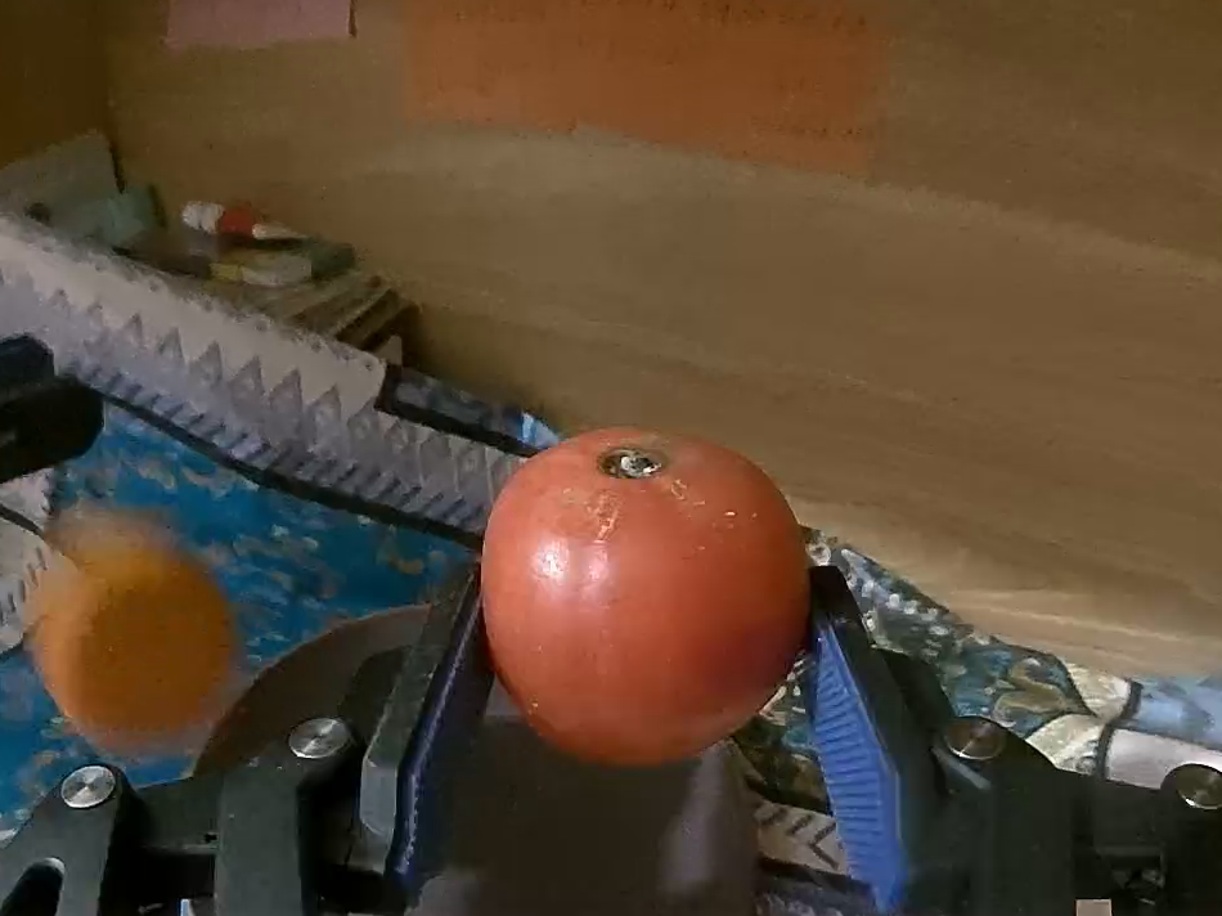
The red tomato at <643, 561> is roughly 1.7 in across.
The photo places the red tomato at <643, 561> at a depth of 3.6 in.
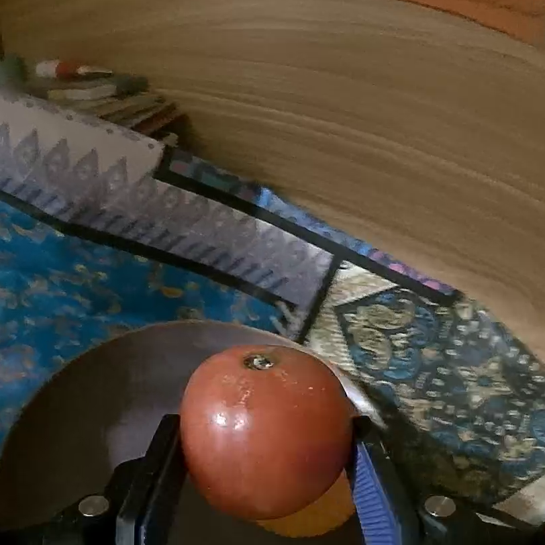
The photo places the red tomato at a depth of 3.6 in.
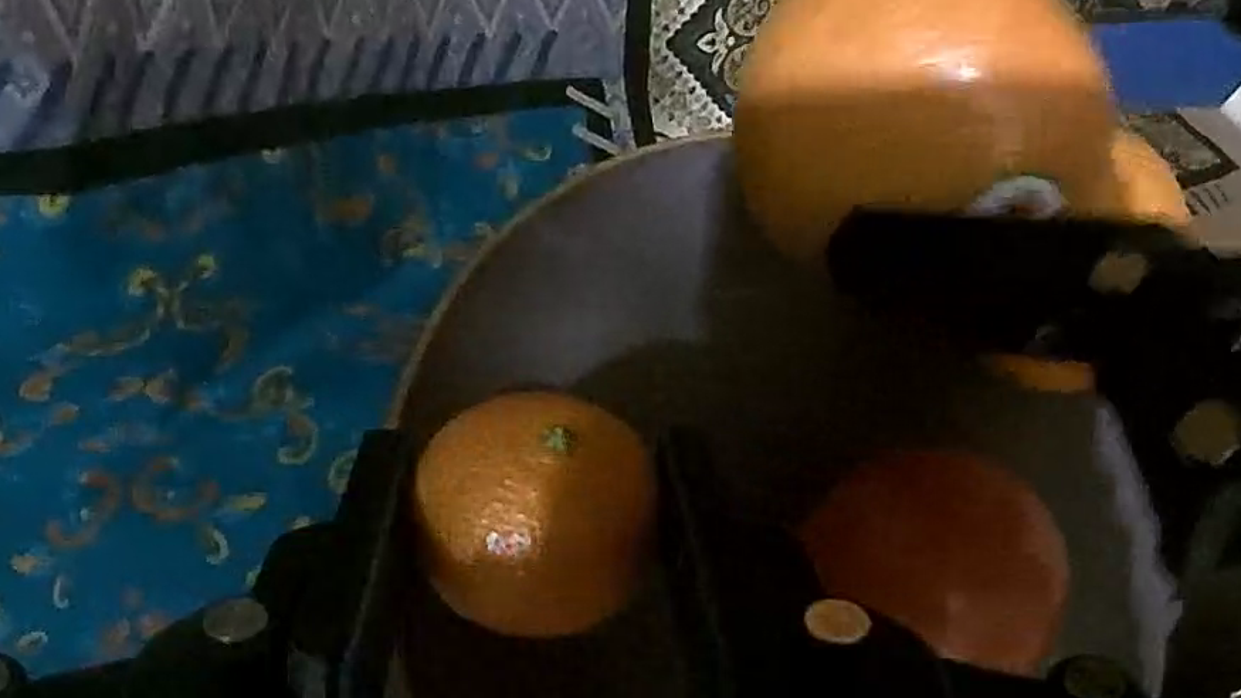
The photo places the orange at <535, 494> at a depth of 3.9 in.
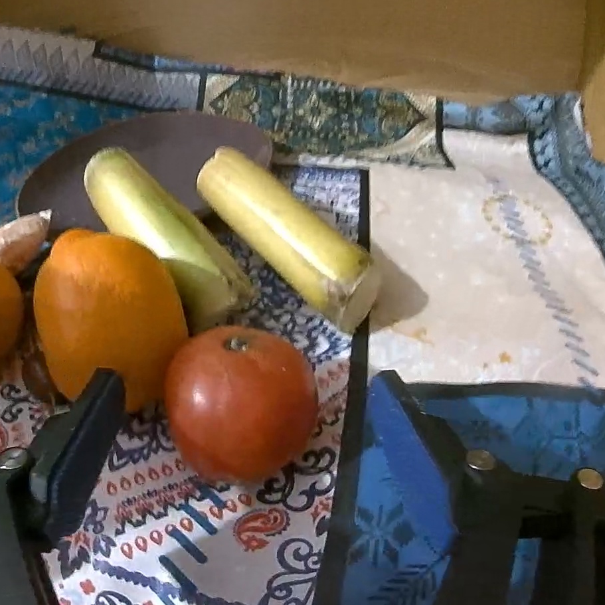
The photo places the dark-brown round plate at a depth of 13.2 in.
